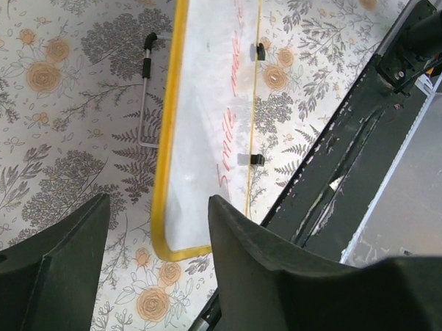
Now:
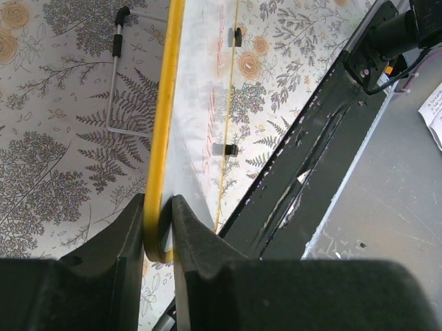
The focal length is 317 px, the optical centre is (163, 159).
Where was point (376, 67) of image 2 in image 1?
[412, 68]
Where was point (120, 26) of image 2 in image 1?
[148, 50]
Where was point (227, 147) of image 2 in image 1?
[252, 157]
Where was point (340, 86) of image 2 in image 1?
[372, 91]
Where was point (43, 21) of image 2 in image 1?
[81, 53]
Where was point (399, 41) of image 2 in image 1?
[437, 39]
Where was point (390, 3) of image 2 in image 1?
[427, 1]
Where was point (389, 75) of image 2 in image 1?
[429, 75]
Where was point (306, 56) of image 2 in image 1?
[334, 64]
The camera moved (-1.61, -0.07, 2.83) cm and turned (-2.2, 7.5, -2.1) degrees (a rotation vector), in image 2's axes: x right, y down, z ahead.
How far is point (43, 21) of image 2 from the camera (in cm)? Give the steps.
Same point in image 1: (81, 53)
Lens distortion: small
Without the rotation = (81, 53) rotated by (2.2, -7.5, 2.1) degrees = (38, 30)
Parallax in y = 30 - 21 = 9 px, too small to triangulate
Depth ≈ 35.0 cm
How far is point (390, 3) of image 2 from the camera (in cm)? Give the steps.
Same point in image 1: (427, 1)
Lens distortion: small
Without the rotation = (427, 1) rotated by (2.2, -7.5, 2.1) degrees = (372, 10)
Parallax in x = 372 - 390 = -18 px
Pixels from centre = 372 - 163 = 209 px
Depth = (focal length · move right - pixels from centre · move ahead) / parallax = (317 · (-1.61) - 209 · 2.83) / (-18) = (-510.37 - 591.47) / (-18) = -1101.84 / (-18) = 61.2 cm
